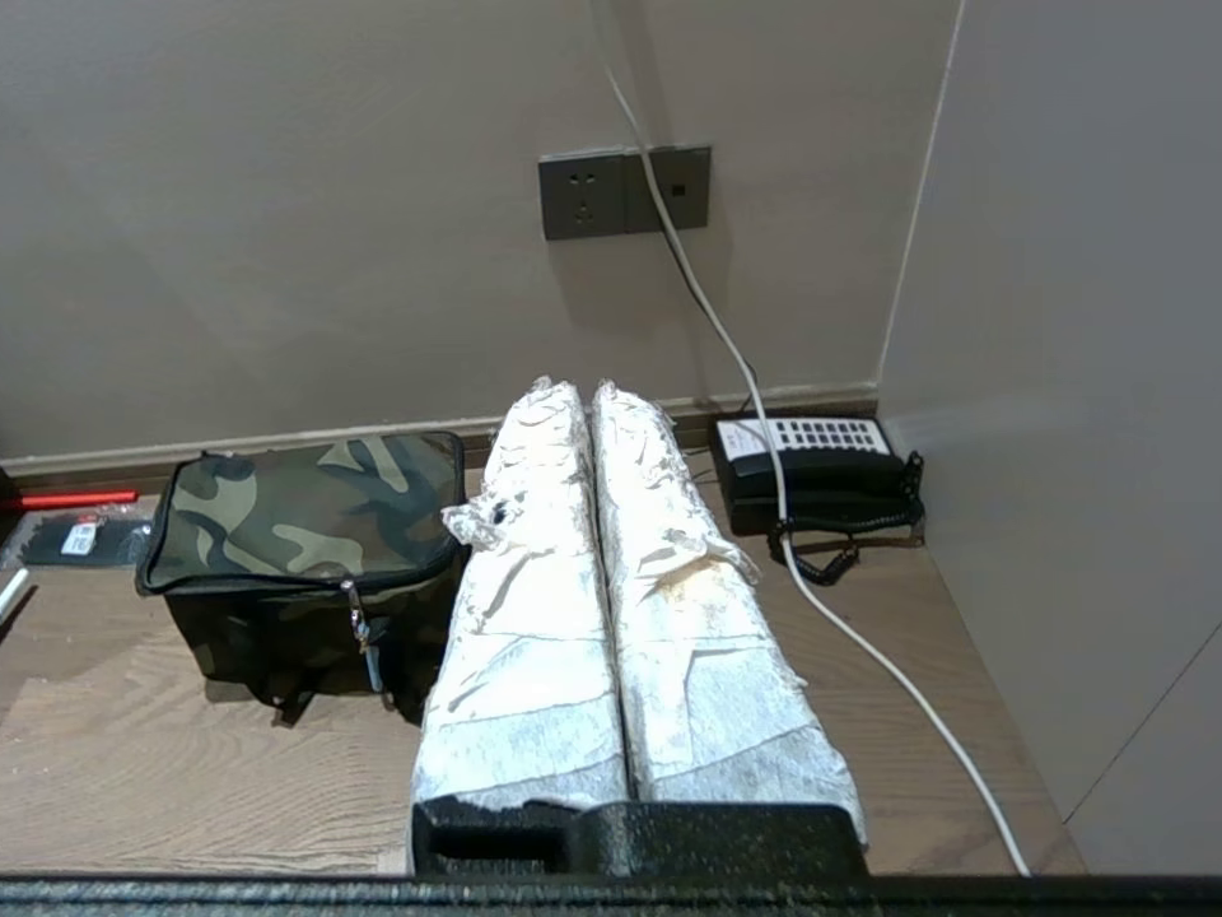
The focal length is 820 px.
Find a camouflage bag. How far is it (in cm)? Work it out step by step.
Position in the image: (304, 558)
Edges: (299, 448), (301, 711)
Span in the image = √((301 - 299)² + (711 - 448)²) = 263 px
Actual span ≈ 27.6 cm
Depth = focal length · actual span / span in the image = 820 · 27.6 / 263 = 86.1 cm
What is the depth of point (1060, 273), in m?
0.641
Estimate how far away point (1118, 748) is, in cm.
61.7
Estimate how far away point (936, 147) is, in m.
0.816
